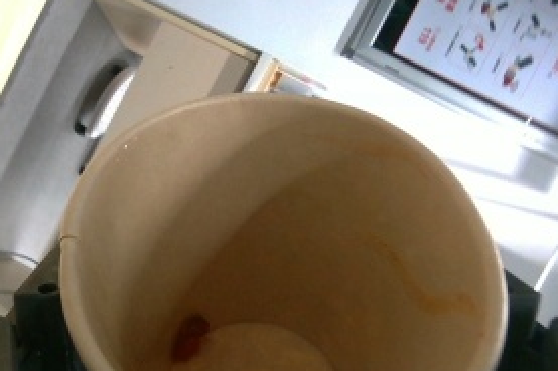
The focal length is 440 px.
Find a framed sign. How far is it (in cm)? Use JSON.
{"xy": [510, 43], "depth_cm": 133.2}
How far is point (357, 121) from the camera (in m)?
0.09
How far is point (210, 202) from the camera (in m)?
0.12
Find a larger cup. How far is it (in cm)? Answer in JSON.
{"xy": [285, 287], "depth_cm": 14.7}
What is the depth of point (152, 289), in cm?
11.7
